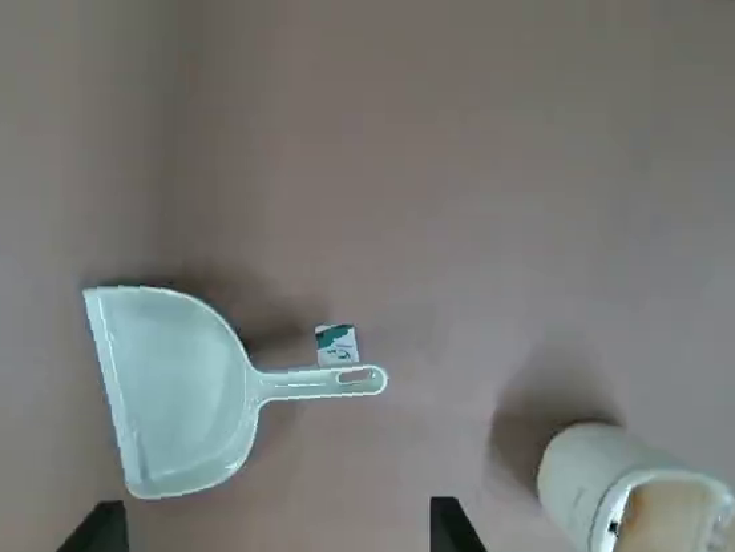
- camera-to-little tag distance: 54.3 cm
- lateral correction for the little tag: right
